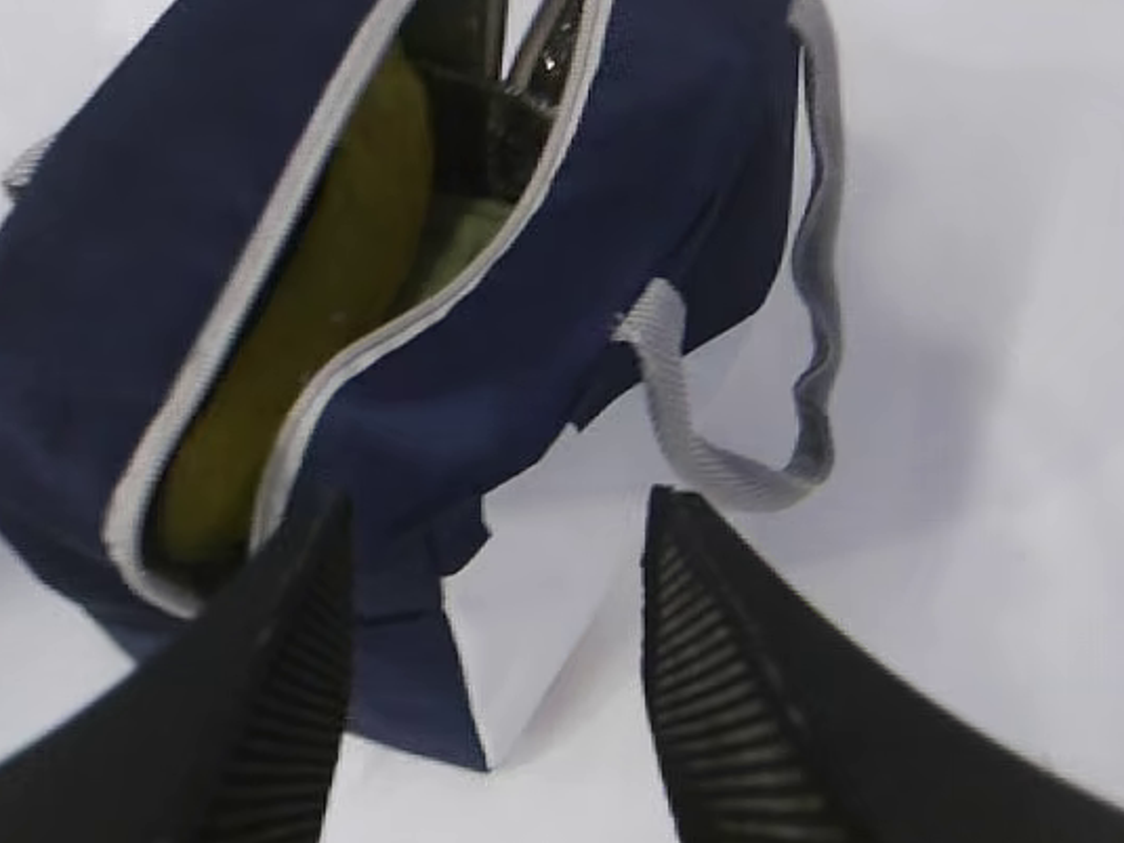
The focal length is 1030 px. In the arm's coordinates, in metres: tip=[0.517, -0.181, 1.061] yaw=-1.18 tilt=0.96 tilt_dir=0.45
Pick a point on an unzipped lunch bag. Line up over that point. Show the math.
Unzipped lunch bag: pixel (459, 320)
Going straight down, the gripper lands at: (547, 812)
Offset right in the image ≈ -0.014 m
Offset up in the image ≈ 0.090 m
Image right, in the arm's axes = (cos(yaw), sin(yaw)) = (cos(-1.18), sin(-1.18)) = (0.381, -0.925)
Image up, in the arm's axes = (-sin(yaw), cos(yaw)) = (0.925, 0.381)
Move = offset right · image right + offset up · image up = -0.014 · (0.381, -0.925) + 0.090 · (0.925, 0.381) = (0.078, 0.047) m
Target = tip + move = (0.517, -0.181) + (0.078, 0.047) = (0.595, -0.134) m
Length of the move = √(0.078² + 0.047²) = 0.091 m
Lined up to begin with (within 0.02 m)? 0.091 ≥ 0.02, so no
